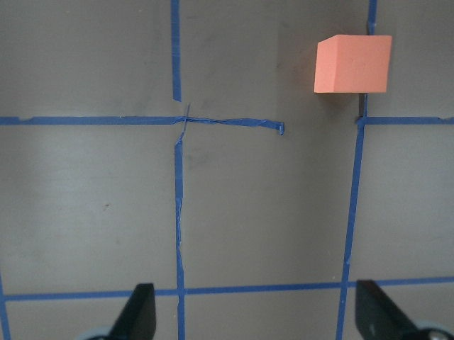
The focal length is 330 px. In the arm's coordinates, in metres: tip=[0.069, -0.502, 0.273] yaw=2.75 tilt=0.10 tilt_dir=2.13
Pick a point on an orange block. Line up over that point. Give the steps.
Orange block: pixel (352, 64)
Going straight down, the gripper lands at: (221, 181)
Offset right in the picture ~ 0.139 m
Offset up in the picture ~ 0.136 m
Picture right, in the arm's axes = (cos(yaw), sin(yaw)) = (cos(2.75), sin(2.75)) = (-0.924, 0.382)
Picture up, in the arm's axes = (-sin(yaw), cos(yaw)) = (-0.382, -0.924)
Move = offset right * picture right + offset up * picture up = 0.139 * (-0.924, 0.382) + 0.136 * (-0.382, -0.924) = (-0.180, -0.073) m
Target = tip + move = (0.069, -0.502) + (-0.180, -0.073) = (-0.111, -0.575) m
Length of the move = sqrt((-0.180)**2 + (-0.073)**2) = 0.194 m
Lined up already (within 0.02 m)? 0.194 >= 0.02, so no
